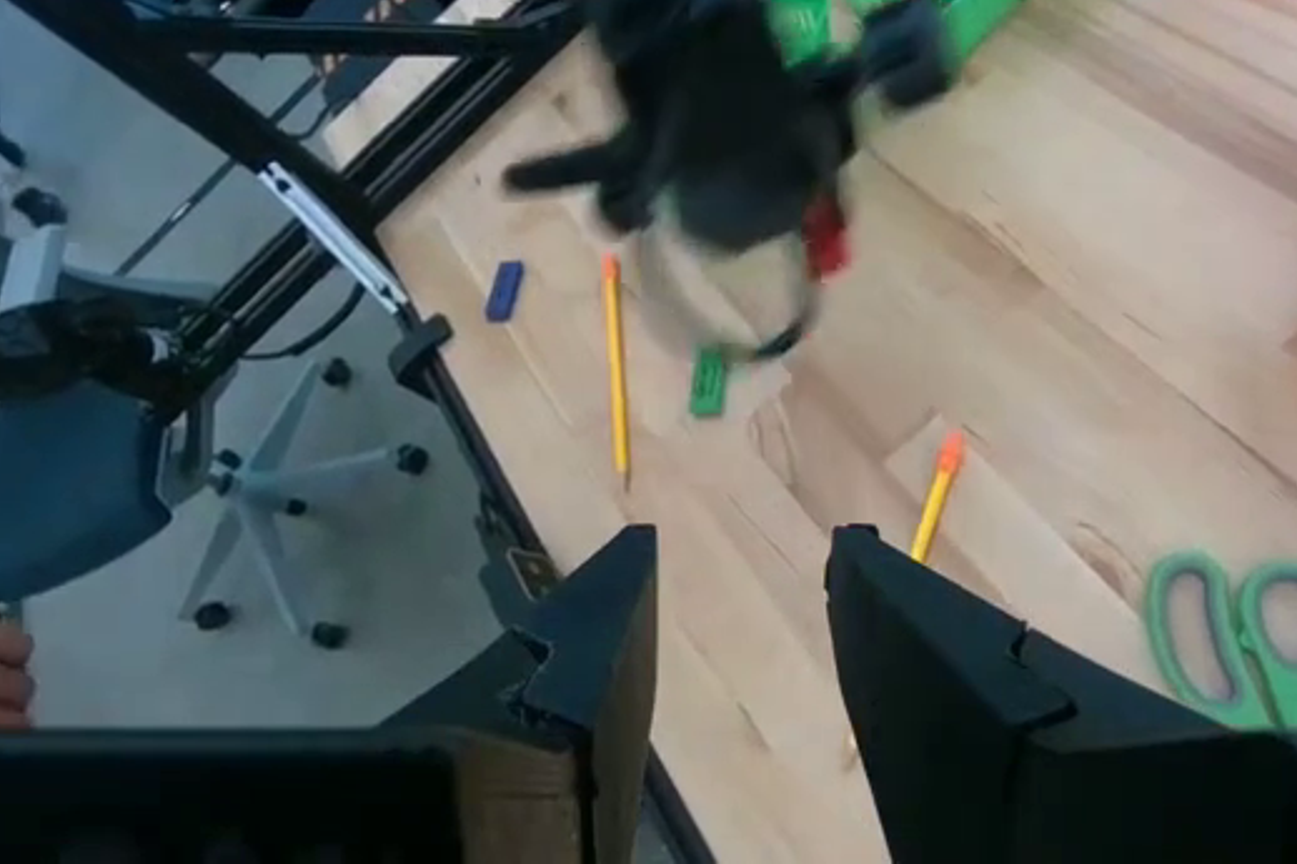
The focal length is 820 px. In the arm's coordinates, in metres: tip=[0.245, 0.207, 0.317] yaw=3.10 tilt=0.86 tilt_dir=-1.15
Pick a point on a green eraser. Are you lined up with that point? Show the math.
Green eraser: at (712, 361)
Going straight down, the gripper lands at: (1020, 697)
Gap right in the picture ≈ -0.157 m
Gap up in the picture ≈ 0.210 m
Picture right, in the arm's axes = (cos(yaw), sin(yaw)) = (cos(3.10), sin(3.10)) = (-0.999, 0.042)
Picture up, in the arm's axes = (-sin(yaw), cos(yaw)) = (-0.042, -0.999)
Move = gap right × picture right + gap up × picture up = -0.157 × (-0.999, 0.042) + 0.210 × (-0.042, -0.999) = (0.148, -0.216) m
New position = tip + move = (0.245, 0.207) + (0.148, -0.216) = (0.393, -0.009) m
Distance to move = √(0.148² + (-0.216)²) = 0.262 m
Lined up (within 0.02 m)? 0.262 ≥ 0.02, so no
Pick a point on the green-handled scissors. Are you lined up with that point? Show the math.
Green-handled scissors: at (1295, 677)
Going straight down, the gripper lands at: (1020, 697)
Gap right in the picture ≈ 0.110 m
Gap up in the picture ≈ 0.005 m
Picture right, in the arm's axes = (cos(yaw), sin(yaw)) = (cos(3.10), sin(3.10)) = (-0.999, 0.042)
Picture up, in the arm's axes = (-sin(yaw), cos(yaw)) = (-0.042, -0.999)
Move = gap right × picture right + gap up × picture up = 0.110 × (-0.999, 0.042) + 0.005 × (-0.042, -0.999) = (-0.110, 0.000) m
New position = tip + move = (0.245, 0.207) + (-0.110, 0.000) = (0.135, 0.207) m
Distance to move = √((-0.110)² + 0.000²) = 0.110 m
Lined up (within 0.02 m)? 0.110 ≥ 0.02, so no
